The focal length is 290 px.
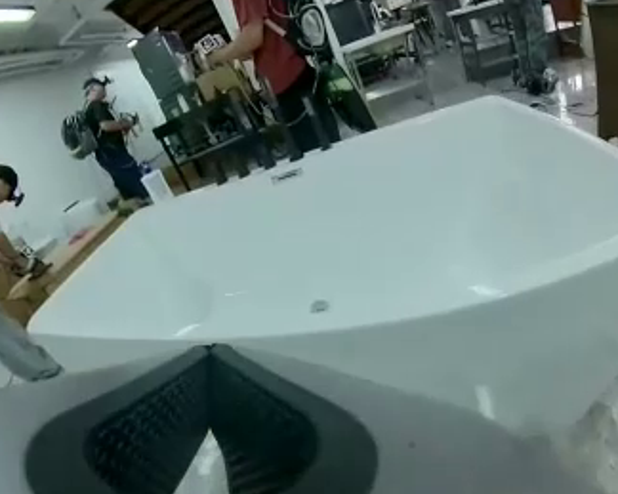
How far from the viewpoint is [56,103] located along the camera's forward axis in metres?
2.692

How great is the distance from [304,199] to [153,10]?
13.438ft

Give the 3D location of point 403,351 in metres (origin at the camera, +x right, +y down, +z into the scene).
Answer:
(0.125, 0.135, 0.383)

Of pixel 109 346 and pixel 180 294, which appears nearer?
pixel 109 346

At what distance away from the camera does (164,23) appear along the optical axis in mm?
3093

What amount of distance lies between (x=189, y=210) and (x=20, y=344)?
118.7cm

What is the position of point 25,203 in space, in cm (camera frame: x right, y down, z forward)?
(-323.6, -43.4, 227.2)

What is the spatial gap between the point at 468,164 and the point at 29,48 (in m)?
4.834

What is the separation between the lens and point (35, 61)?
2.086 metres

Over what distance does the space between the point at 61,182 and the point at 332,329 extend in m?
4.135

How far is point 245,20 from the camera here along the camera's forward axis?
0.930 m

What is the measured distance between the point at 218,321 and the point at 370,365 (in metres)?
0.824

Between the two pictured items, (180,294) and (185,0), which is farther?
(185,0)

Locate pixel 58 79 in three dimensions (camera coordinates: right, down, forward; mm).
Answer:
(-3514, -2458, 2689)

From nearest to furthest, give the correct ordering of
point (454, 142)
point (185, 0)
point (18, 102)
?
1. point (454, 142)
2. point (18, 102)
3. point (185, 0)

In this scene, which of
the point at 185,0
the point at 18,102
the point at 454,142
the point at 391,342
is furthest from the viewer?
the point at 185,0

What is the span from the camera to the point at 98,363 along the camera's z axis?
553 mm

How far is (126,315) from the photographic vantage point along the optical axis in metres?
0.903

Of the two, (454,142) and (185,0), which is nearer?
(454,142)

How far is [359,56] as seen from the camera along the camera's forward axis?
2.680 m

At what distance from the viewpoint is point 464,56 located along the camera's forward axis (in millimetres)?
2784

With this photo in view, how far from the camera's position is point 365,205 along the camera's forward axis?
954mm

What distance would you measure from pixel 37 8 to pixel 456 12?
4502 millimetres
